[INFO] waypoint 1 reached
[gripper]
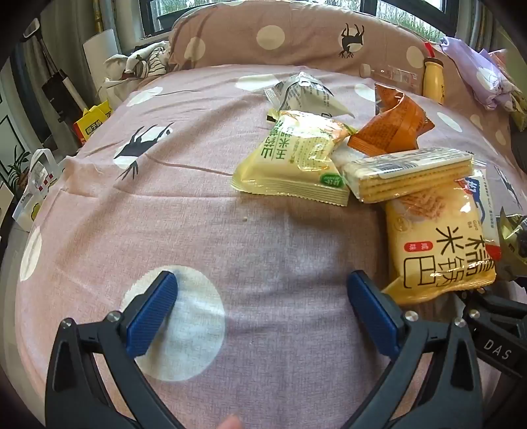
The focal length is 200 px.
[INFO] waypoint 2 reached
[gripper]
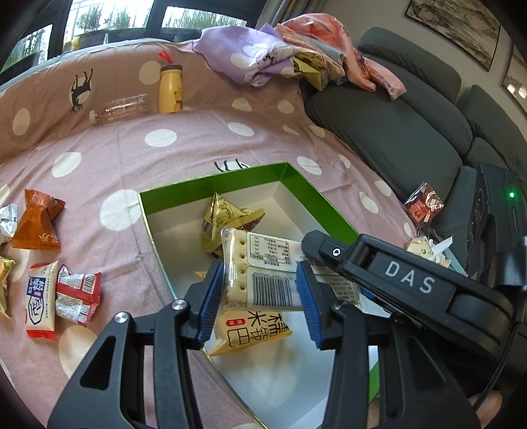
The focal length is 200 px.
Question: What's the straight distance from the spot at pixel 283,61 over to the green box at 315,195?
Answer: Around 51.5 centimetres, point to point.

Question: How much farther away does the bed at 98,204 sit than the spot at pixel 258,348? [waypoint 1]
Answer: About 4.4 centimetres.

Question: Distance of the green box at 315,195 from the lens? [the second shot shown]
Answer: I'd say 25.3 centimetres.

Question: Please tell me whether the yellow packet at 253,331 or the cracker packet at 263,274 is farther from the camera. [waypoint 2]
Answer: I think the yellow packet.

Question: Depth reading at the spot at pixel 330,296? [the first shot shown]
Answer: 9.8 centimetres or so.

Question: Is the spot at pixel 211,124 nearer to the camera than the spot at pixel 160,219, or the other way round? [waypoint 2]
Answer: The spot at pixel 160,219 is the nearer one.

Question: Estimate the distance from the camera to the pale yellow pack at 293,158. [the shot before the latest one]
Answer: 12.2 centimetres, roughly.

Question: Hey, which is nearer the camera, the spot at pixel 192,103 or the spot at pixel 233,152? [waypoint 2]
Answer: The spot at pixel 233,152.

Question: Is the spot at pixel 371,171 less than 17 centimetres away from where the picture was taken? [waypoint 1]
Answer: yes

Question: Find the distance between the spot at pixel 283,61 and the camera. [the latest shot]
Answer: Depth: 49.5 centimetres.

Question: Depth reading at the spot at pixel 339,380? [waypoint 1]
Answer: It's about 6.9 centimetres away.

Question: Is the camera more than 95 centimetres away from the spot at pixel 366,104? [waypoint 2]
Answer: no

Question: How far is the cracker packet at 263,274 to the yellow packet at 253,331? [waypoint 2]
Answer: I get 7.2 centimetres.

